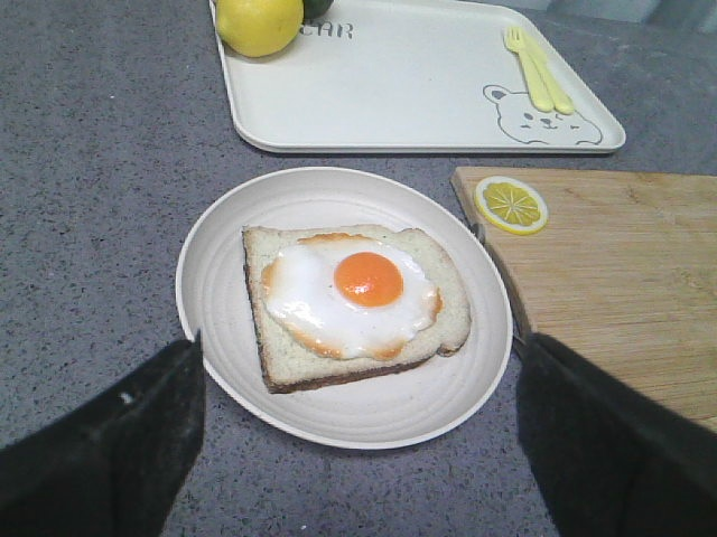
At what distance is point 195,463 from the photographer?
26.4 centimetres

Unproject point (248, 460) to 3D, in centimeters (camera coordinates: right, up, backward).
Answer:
(-5.5, -10.7, -27.2)

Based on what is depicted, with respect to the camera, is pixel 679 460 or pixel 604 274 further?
pixel 604 274

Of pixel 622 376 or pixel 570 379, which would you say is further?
pixel 622 376

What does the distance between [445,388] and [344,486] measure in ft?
0.261

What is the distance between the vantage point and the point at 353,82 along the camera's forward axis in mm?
517

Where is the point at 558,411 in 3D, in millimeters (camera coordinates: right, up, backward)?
(33, -28, -91)

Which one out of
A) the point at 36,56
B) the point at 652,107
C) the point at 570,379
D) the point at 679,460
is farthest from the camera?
the point at 652,107

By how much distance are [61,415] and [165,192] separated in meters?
0.160

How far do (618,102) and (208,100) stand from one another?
1.494 ft

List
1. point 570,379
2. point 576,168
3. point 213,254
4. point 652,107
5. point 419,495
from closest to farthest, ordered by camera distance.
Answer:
point 570,379, point 419,495, point 213,254, point 576,168, point 652,107

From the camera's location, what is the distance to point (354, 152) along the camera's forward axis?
1.463 feet

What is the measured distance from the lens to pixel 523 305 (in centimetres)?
36.3

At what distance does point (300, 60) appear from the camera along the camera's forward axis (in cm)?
51.8

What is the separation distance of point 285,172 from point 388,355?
0.146m

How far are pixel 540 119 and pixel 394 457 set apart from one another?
0.393 meters

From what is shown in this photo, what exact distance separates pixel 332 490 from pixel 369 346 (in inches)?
2.95

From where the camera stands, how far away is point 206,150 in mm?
411

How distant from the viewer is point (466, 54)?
24.16 inches

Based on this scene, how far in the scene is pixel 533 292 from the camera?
375 millimetres

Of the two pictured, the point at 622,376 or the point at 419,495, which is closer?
the point at 419,495

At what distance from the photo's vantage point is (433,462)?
29.3cm

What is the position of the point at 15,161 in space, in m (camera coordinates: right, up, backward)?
(-0.225, 0.054, -0.362)
